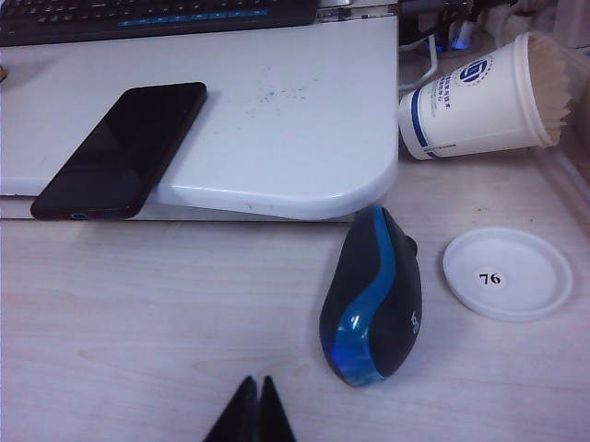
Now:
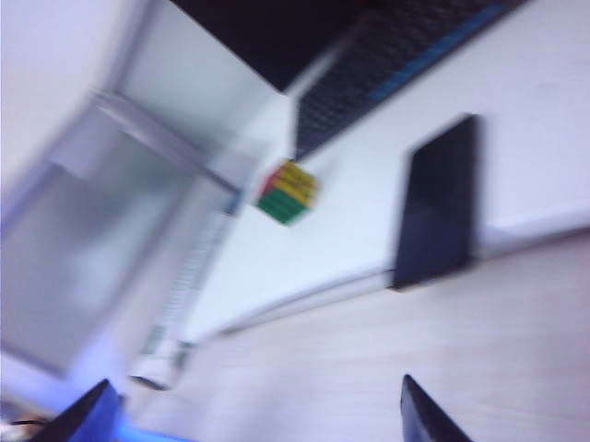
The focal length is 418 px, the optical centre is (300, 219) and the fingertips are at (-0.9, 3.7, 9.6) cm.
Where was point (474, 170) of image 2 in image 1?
[184, 136]
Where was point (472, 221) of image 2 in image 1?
[161, 178]
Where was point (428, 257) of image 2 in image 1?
[93, 194]
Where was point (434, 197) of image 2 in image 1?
[129, 140]
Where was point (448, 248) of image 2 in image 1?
[120, 191]
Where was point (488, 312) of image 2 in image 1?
[135, 271]
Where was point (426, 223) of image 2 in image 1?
[106, 161]
